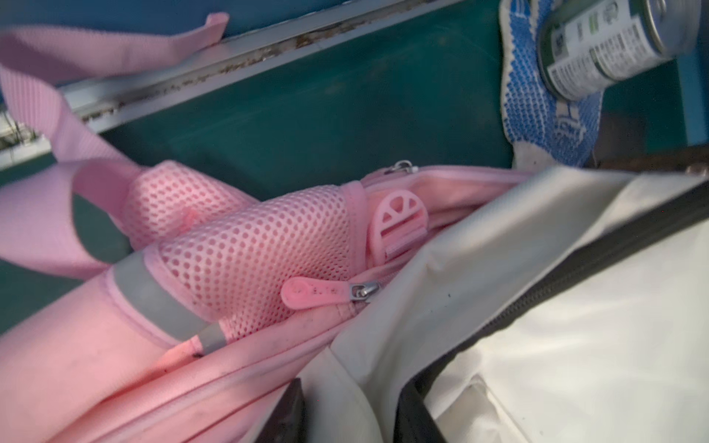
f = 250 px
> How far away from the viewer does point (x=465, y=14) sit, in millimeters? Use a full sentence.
Point (x=465, y=14) sits 187 mm from the camera.
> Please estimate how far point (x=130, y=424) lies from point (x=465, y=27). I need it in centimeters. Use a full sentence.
In the real scene, point (x=130, y=424) and point (x=465, y=27) are separated by 28.6 cm, point to point.
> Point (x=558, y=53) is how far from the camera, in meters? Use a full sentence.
Seen from the camera, point (x=558, y=53) lies at a depth of 0.185 m.
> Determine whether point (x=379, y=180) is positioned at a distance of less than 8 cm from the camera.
no
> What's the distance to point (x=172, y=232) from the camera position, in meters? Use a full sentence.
Along the camera's viewing axis, point (x=172, y=232) is 0.101 m out.
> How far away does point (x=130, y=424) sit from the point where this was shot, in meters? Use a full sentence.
In this image, the depth of point (x=130, y=424) is roughly 0.091 m.
